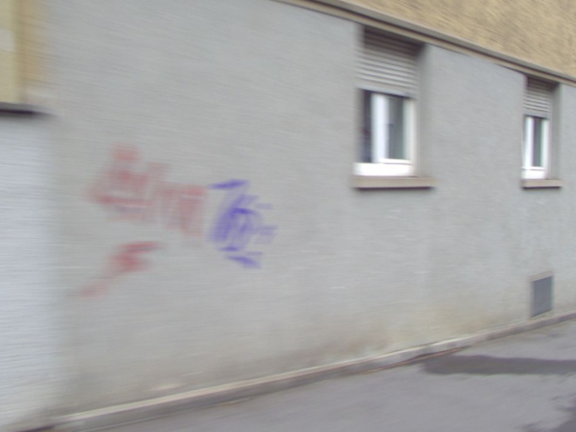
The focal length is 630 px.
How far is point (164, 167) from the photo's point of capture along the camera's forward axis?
436 centimetres

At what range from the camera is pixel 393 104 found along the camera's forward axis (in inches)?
279

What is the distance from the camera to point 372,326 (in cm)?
617

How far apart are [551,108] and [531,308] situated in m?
2.93

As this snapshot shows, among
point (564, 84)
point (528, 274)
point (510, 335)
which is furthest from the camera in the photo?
point (564, 84)

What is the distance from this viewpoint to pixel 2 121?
11.8 ft

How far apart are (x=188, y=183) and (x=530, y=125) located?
6.53 meters

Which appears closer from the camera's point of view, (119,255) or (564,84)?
(119,255)

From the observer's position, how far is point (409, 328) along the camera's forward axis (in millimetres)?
6663

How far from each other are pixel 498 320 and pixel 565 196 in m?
2.61

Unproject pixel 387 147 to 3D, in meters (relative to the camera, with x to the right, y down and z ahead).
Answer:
(1.10, -0.73, 7.21)

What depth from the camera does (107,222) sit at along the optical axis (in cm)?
403

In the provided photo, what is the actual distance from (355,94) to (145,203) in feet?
8.23

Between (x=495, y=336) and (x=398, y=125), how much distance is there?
2868mm

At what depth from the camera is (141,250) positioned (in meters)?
4.24

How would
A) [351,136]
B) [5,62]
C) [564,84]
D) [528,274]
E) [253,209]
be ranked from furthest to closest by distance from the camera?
1. [564,84]
2. [528,274]
3. [351,136]
4. [253,209]
5. [5,62]

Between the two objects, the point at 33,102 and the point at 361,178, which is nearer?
the point at 33,102

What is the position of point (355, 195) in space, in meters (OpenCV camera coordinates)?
(0.62, -0.19, 5.97)

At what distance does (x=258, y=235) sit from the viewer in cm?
503

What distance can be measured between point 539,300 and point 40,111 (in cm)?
762

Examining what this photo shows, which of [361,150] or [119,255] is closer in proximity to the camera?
[119,255]

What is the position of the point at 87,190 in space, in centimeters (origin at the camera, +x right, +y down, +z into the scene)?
(-128, -16, 393)

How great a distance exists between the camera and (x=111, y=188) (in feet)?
13.3
